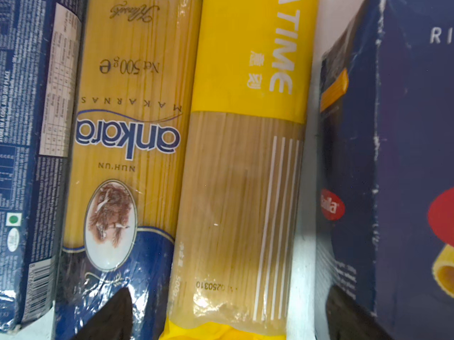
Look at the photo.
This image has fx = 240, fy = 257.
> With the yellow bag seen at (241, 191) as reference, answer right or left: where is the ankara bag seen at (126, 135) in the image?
Left.
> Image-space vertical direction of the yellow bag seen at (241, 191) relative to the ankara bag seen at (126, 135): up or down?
Down.
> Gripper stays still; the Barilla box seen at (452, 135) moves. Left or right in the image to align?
Left.
